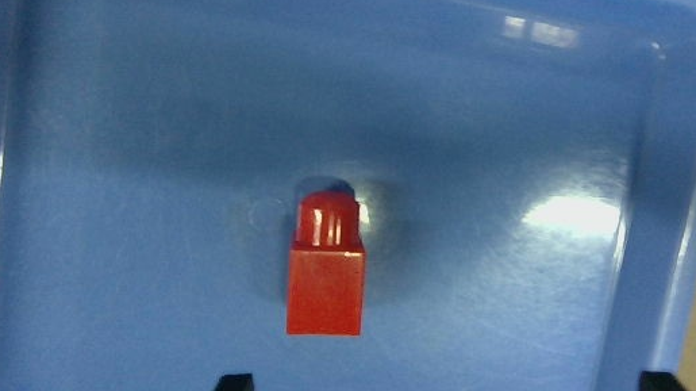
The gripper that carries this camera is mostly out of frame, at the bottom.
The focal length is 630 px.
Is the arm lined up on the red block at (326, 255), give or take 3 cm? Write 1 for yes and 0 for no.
0
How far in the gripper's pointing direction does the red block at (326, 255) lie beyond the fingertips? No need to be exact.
Around 9 cm forward.
